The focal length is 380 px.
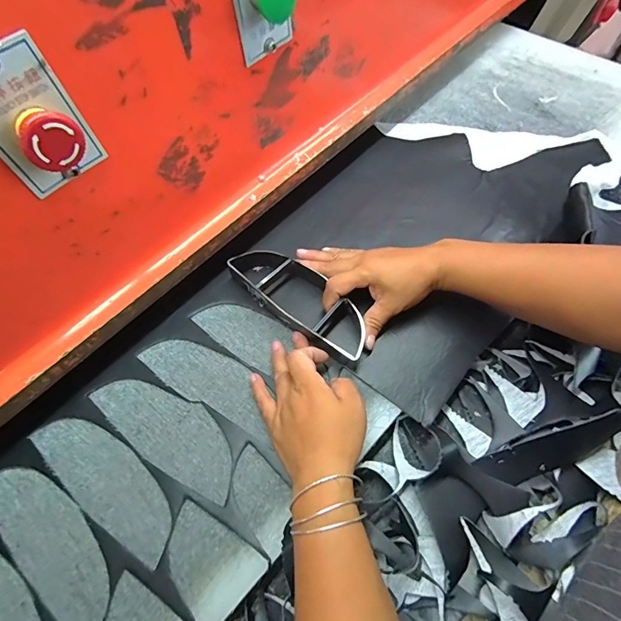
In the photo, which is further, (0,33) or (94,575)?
(94,575)

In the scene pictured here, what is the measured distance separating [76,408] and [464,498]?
0.403 meters

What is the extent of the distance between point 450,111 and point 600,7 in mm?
667

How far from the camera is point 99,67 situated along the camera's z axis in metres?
0.260

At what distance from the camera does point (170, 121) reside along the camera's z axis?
324 millimetres

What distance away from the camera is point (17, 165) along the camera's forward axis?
10.14 inches

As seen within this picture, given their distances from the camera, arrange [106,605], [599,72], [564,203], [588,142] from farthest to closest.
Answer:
[599,72]
[588,142]
[564,203]
[106,605]

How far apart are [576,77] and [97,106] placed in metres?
0.727

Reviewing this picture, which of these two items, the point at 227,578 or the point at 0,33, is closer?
the point at 0,33

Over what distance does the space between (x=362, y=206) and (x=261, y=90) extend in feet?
0.679

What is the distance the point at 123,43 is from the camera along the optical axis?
263 mm

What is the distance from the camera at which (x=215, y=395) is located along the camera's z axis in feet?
1.329

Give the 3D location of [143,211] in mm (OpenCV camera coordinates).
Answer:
(-160, -95, 359)

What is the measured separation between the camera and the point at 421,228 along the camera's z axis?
0.497 m

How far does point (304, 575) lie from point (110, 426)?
9.74 inches

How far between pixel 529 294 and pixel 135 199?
1.242 ft

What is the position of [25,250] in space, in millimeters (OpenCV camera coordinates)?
(-231, -49, 304)

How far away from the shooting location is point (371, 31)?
17.17 inches

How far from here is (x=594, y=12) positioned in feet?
2.915

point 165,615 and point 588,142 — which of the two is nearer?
point 165,615

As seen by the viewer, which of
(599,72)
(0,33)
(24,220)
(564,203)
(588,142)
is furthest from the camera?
(599,72)

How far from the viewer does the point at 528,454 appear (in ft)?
1.183

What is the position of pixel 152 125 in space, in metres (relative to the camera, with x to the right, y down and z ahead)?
(-0.133, -0.155, 0.315)
